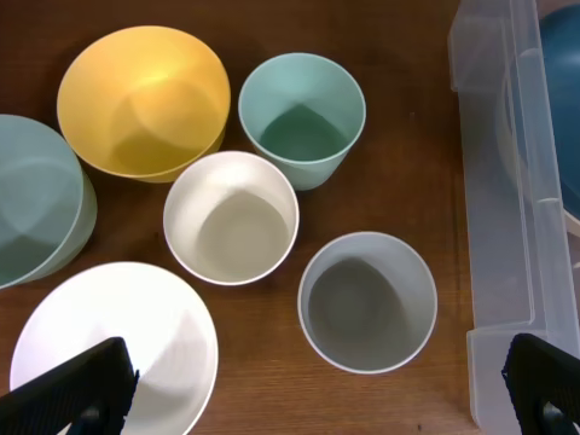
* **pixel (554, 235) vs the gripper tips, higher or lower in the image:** Higher.
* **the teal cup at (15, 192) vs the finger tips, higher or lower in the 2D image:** Higher.
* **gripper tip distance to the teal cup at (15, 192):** 31.4 cm.
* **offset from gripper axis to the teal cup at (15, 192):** 23.5 cm left, 4.0 cm down.
